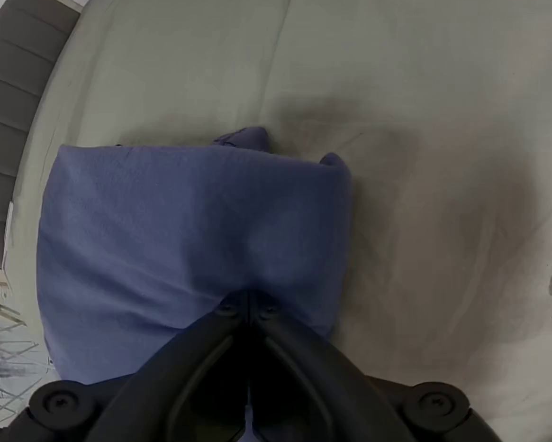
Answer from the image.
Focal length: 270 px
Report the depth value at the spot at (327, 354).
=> about 0.068 meters
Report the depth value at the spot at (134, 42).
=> about 0.221 meters
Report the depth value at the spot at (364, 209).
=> about 0.097 meters
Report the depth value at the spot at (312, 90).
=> about 0.111 meters
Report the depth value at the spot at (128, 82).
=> about 0.205 meters
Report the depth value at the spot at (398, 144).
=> about 0.091 meters
